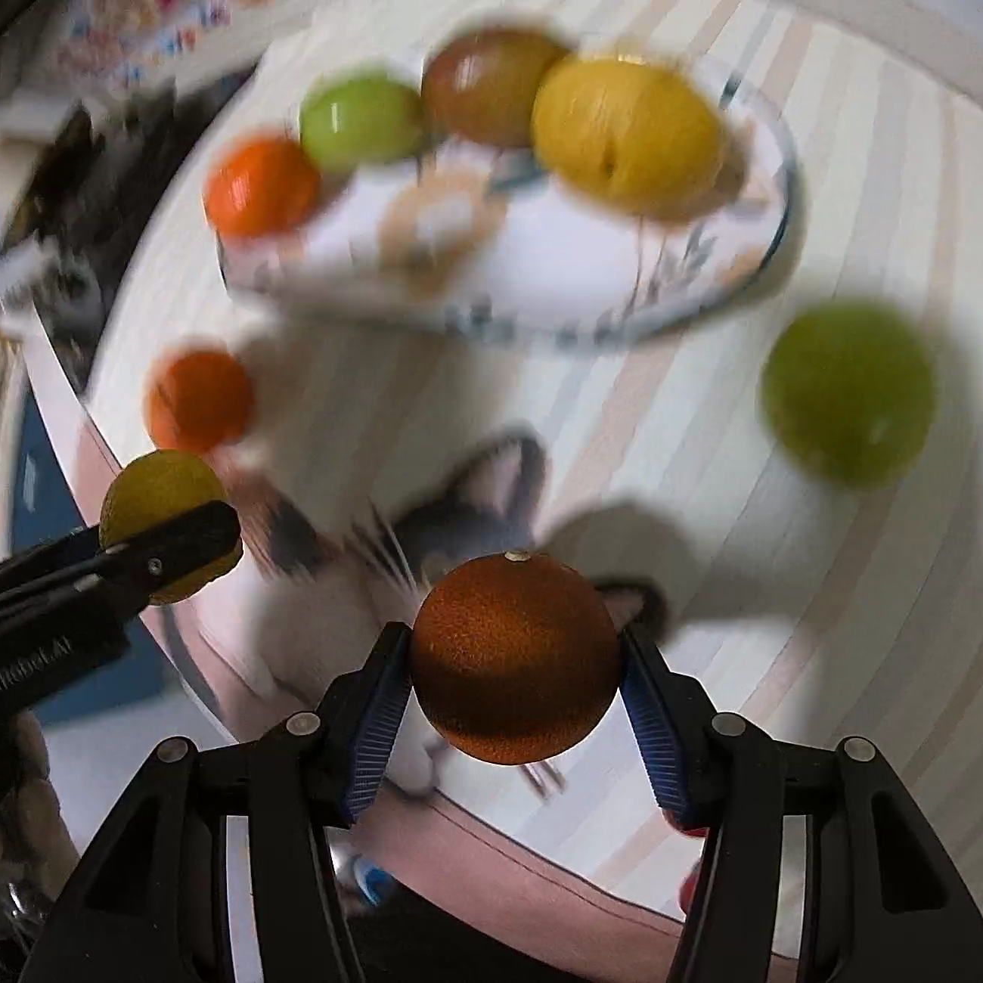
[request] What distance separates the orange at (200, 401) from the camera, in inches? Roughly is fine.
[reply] 7 inches
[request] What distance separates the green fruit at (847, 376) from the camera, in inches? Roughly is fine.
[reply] 4 inches
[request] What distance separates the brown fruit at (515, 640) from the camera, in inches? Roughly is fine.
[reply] 4 inches
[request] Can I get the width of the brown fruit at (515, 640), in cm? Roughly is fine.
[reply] 5 centimetres
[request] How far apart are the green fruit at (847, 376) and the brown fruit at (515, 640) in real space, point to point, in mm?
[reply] 103 millimetres
